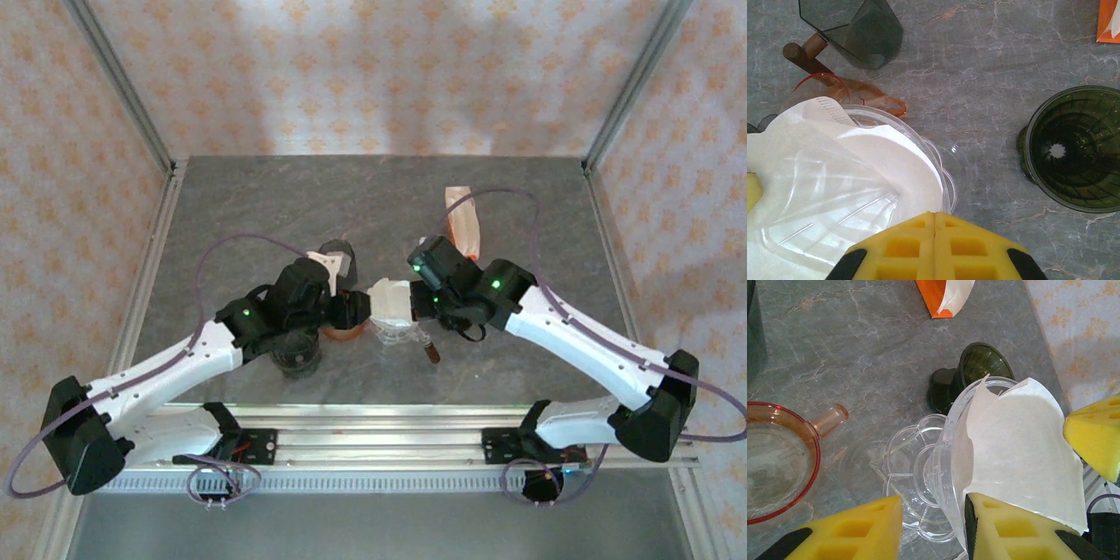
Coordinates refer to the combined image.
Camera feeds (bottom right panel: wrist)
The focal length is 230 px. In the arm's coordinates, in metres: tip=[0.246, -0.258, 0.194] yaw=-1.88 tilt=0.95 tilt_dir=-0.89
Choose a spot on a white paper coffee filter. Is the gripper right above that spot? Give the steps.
White paper coffee filter: pixel (1020, 449)
Spot straight below the gripper: (829, 496)
Gap right in the image ≈ 0.073 m
Gap up in the image ≈ 0.030 m
Image right, in the arm's axes = (cos(yaw), sin(yaw)) = (cos(-1.88), sin(-1.88)) = (-0.304, -0.953)
Image up, in the arm's axes = (-sin(yaw), cos(yaw)) = (0.953, -0.304)
Move = gap right × image right + gap up × image up = 0.073 × (-0.304, -0.953) + 0.030 × (0.953, -0.304) = (0.006, -0.079) m
New position = tip + move = (0.246, -0.258) + (0.006, -0.079) = (0.252, -0.337) m
Distance to move = √(0.006² + (-0.079)²) = 0.079 m
Lined up (within 0.02 m)? 0.079 ≥ 0.02, so no
